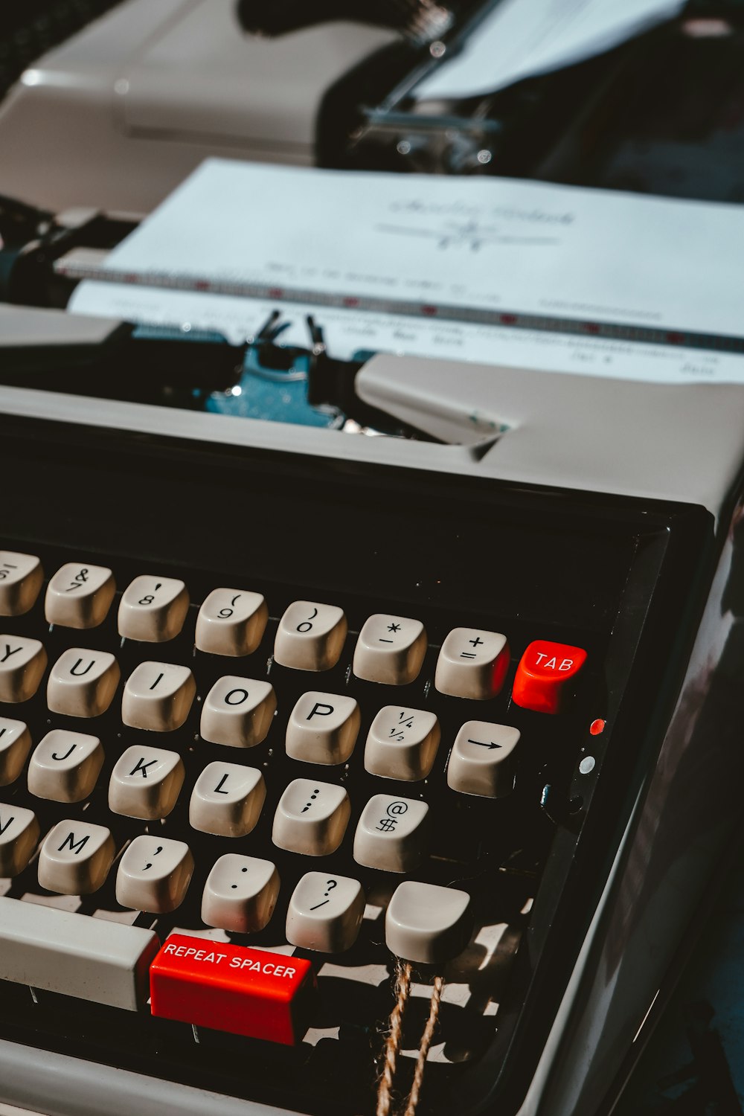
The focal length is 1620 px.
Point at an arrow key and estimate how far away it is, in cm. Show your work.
Pixel: (483, 759)
Endpoints: (472, 794), (494, 725)
Size in pixels = sqrt((494 - 472)**2 + (794 - 725)**2) = 72 px
Actual size ~ 1.4 cm
Depth = focal length * actual size / size in pixels = 1620 * 1.4 / 72 = 31.5 cm
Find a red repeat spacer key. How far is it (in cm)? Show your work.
Pixel: (232, 988)
Endpoints: (149, 970), (310, 1006)
Size in pixels = sqrt((310 - 149)**2 + (1006 - 970)**2) = 165 px
Actual size ~ 3.0 cm
Depth = focal length * actual size / size in pixels = 1620 * 3.0 / 165 = 29.5 cm
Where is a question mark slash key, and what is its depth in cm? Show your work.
Pixel: (325, 912)
Endpoints: (303, 948), (347, 876)
Size in pixels = sqrt((347 - 303)**2 + (948 - 876)**2) = 84 px
Actual size ~ 1.6 cm
Depth = focal length * actual size / size in pixels = 1620 * 1.6 / 84 = 30.9 cm
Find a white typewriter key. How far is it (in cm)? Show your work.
Pixel: (427, 922)
Endpoints: (385, 921), (471, 924)
Size in pixels = sqrt((471 - 385)**2 + (924 - 921)**2) = 86 px
Actual size ~ 1.6 cm
Depth = focal length * actual size / size in pixels = 1620 * 1.6 / 86 = 30.1 cm
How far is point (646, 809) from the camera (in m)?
0.294
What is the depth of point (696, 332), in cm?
39.5
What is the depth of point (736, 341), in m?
0.389
